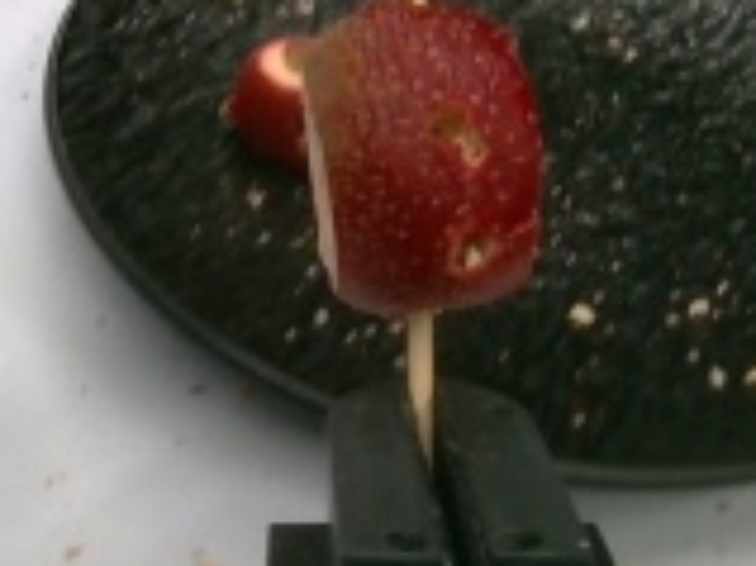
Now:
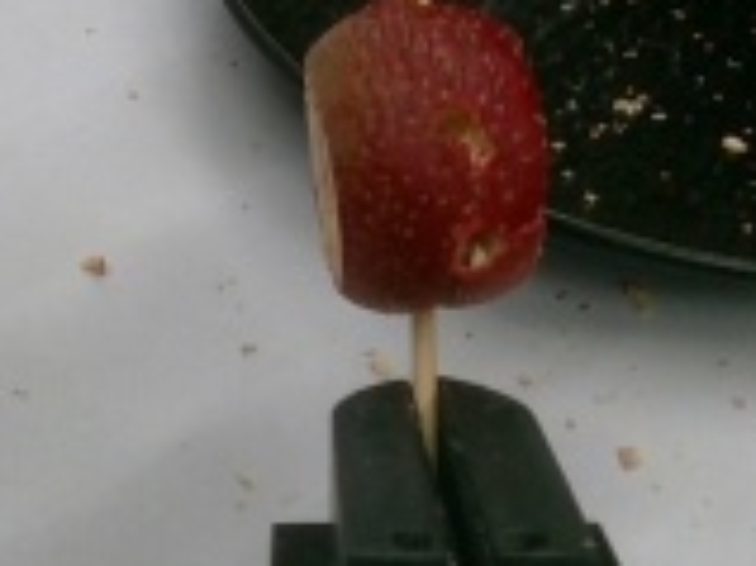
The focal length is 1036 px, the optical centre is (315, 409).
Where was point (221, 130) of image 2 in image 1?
[66, 304]
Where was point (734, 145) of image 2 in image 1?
[582, 314]
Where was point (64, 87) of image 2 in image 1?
out of view
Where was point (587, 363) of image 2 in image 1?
hidden
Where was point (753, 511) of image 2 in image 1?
out of view
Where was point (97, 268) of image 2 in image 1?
out of view
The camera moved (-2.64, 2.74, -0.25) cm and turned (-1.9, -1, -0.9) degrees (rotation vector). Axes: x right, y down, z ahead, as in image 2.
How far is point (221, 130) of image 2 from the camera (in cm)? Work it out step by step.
Match in image 1: (66, 304)
Lens distortion: small
Without the rotation = (66, 304) rotated by (1.9, 1, 0.9) degrees = (86, 266)
Shift in y = 266 − 130 = 136 px
Pixels from centre = 266 − 409 = -143 px
Depth = (focal length × move down − pixels from centre × move ahead) ÷ shift = (1036 × 2.74 − (-143) × (-0.25)) ÷ 136 = (2838.64 − 35.75) ÷ 136 = 2802.89 ÷ 136 = 20.6 cm
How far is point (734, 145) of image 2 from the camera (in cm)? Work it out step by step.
Match in image 1: (582, 314)
Lens distortion: small
Without the rotation = (582, 314) rotated by (1.9, 1, 0.9) degrees = (604, 283)
Shift in y = 283 − 145 = 138 px
Pixels from centre = 283 − 409 = -126 px
Depth = (focal length × move down − pixels from centre × move ahead) ÷ shift = (1036 × 2.74 − (-126) × (-0.25)) ÷ 138 = (2838.64 − 31.5) ÷ 138 = 2807.14 ÷ 138 = 20.3 cm
